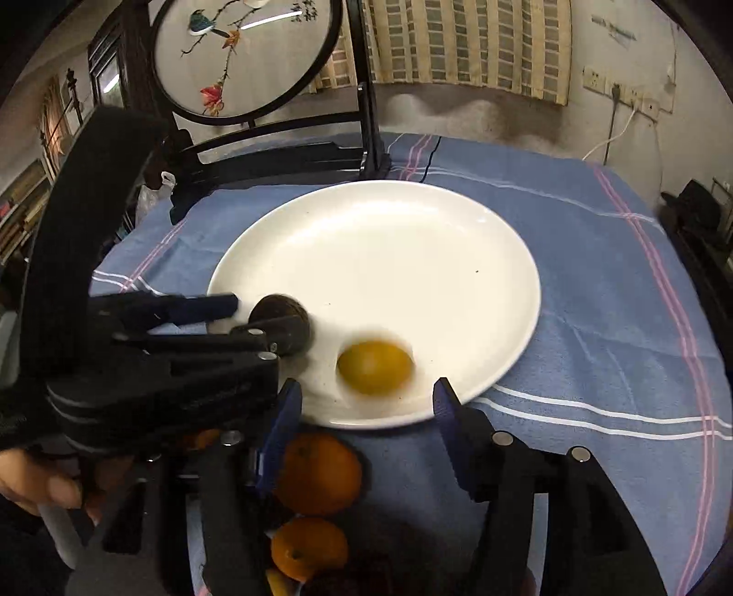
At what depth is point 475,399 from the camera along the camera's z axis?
15.7 cm

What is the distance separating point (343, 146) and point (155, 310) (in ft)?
1.000

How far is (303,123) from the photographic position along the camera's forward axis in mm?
299

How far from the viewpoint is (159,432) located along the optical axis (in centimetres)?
6.1

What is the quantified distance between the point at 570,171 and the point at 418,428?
1.633ft

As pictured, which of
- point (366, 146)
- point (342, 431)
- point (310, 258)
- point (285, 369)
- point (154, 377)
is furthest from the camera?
point (366, 146)

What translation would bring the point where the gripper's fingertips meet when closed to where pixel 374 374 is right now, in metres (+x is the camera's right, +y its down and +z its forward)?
(0.002, -0.004, 0.018)

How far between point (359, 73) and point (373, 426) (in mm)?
345

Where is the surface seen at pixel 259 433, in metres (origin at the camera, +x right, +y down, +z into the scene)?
(-0.033, 0.037, 0.076)

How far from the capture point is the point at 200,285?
0.850 ft

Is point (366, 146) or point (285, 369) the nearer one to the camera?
point (285, 369)

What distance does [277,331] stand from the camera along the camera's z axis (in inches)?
5.77

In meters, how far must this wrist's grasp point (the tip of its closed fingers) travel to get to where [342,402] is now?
0.037

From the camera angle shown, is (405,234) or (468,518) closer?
(468,518)

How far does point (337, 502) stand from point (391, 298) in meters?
0.147

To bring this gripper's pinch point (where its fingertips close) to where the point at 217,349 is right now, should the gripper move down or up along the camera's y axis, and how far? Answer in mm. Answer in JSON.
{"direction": "up", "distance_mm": 22}

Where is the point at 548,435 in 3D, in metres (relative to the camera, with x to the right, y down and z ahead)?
(0.110, 0.075, 0.134)

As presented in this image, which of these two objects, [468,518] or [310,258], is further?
[310,258]

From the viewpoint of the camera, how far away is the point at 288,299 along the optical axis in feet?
0.614

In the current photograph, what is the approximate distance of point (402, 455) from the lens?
14.1cm

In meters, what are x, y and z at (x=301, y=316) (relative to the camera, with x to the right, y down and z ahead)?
(-0.043, 0.003, 0.177)

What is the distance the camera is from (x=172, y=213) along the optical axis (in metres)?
0.377

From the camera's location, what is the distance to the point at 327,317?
207 mm

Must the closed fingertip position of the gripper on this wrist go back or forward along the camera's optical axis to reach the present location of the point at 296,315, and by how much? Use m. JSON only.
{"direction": "forward", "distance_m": 0.047}

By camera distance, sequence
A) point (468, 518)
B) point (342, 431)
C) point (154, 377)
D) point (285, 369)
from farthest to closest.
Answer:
point (285, 369) > point (342, 431) > point (468, 518) > point (154, 377)

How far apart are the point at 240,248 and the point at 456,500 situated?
10.10 inches

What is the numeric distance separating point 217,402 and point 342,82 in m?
0.931
